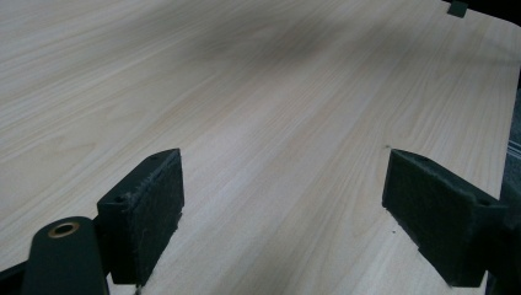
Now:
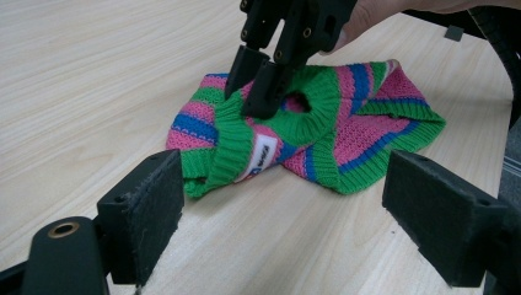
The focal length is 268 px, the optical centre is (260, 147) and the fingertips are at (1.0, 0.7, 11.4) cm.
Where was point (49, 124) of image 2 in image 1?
[26, 113]
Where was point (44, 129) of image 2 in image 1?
[21, 118]
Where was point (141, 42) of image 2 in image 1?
[126, 22]
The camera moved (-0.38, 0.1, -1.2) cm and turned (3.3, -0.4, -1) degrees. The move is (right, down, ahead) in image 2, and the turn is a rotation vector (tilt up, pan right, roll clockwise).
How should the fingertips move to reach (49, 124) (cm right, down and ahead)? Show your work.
Match in image 1: (26, 113)
Lens distortion: small
Without the rotation = (26, 113) rotated by (-3.3, 0.4, 1) degrees = (31, 125)
Parallax in x = 31 − 49 = -18 px
Pixels from centre = 31 − 260 = -229 px
Depth = (focal length × move right − pixels from centre × move ahead) ÷ parallax = (268 × (-0.38) − (-229) × (-1.2)) ÷ (-18) = (-101.84 − 274.8) ÷ (-18) = -376.64 ÷ (-18) = 20.9 cm
Right of the camera ≈ -16.7 cm
Down from the camera ≈ -1.8 cm
From the fingertips = (right, down, depth) − fingertips = (-16.7, -1.8, 20.9) − (1.0, 0.7, 11.4) = (-17.7, -2.5, 9.5) cm
If I closed now, would that point be between the fingertips? no
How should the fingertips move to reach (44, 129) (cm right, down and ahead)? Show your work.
Match in image 1: (21, 118)
Lens distortion: small
Without the rotation = (21, 118) rotated by (-3.3, 0.4, 1) degrees = (26, 130)
Parallax in x = 26 − 44 = -18 px
Pixels from centre = 26 − 260 = -234 px
Depth = (focal length × move right − pixels from centre × move ahead) ÷ parallax = (268 × (-0.38) − (-234) × (-1.2)) ÷ (-18) = (-101.84 − 280.8) ÷ (-18) = -382.64 ÷ (-18) = 21.3 cm
Right of the camera ≈ -17.4 cm
Down from the camera ≈ -1.5 cm
From the fingertips = (right, down, depth) − fingertips = (-17.4, -1.5, 21.3) − (1.0, 0.7, 11.4) = (-18.4, -2.2, 9.9) cm
If I closed now, would that point be between the fingertips? no
